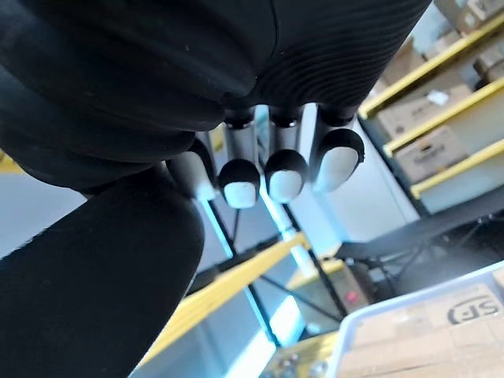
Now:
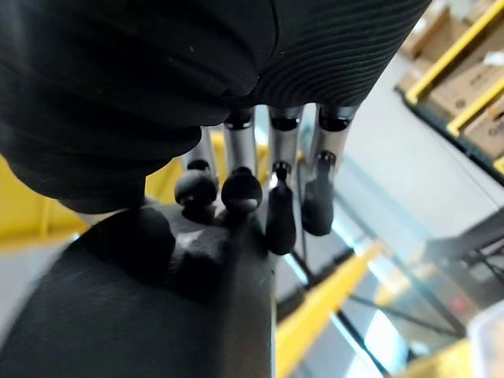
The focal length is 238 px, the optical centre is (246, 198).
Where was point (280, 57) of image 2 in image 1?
on the gripper
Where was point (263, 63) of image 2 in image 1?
on the gripper
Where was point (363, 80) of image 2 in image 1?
on the gripper
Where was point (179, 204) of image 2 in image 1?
moved
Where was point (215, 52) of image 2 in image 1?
on the gripper
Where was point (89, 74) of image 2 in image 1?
on the gripper
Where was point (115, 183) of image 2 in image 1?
on the gripper
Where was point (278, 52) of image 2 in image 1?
on the gripper
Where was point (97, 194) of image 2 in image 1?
on the gripper
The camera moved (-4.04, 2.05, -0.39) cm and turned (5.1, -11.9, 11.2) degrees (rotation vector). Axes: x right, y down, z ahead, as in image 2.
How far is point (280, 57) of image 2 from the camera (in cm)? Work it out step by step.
Match in image 1: it moves with the camera, so can't triangulate
Depth by eye ≈ 6.8 cm
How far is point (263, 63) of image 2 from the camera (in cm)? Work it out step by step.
Match in image 1: it moves with the camera, so can't triangulate
Depth by eye ≈ 6.8 cm
